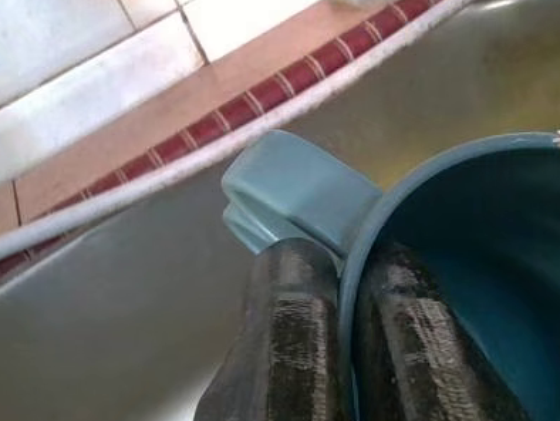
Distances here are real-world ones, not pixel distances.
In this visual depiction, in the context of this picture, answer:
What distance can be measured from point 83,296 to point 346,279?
237mm

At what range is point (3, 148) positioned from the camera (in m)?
0.325

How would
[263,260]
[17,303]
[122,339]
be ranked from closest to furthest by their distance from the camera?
1. [263,260]
2. [17,303]
3. [122,339]

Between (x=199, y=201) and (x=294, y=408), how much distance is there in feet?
0.788

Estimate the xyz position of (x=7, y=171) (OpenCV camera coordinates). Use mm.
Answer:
(-156, -22, 331)

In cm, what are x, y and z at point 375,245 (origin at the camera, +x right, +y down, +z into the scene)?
(1.3, 0.5, 8.0)

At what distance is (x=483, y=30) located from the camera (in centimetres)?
31.0

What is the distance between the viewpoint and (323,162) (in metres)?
0.092

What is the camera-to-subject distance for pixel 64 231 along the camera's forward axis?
0.271 m

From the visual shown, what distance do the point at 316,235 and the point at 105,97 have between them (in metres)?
0.283

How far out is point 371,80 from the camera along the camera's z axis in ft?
0.988

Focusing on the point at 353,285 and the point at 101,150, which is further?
the point at 101,150

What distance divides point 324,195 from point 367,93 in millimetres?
226

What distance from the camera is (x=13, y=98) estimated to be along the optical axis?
32.0cm

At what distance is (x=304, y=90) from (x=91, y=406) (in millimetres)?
200

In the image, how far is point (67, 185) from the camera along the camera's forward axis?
0.986 ft

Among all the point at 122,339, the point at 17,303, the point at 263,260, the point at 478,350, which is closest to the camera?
the point at 478,350

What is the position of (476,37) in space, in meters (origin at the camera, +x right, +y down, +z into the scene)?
(0.108, -0.094, 0.311)

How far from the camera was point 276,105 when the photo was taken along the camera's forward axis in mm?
296

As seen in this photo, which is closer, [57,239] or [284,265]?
[284,265]

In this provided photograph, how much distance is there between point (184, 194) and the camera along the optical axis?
28.3 cm

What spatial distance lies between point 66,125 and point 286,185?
27.7 centimetres
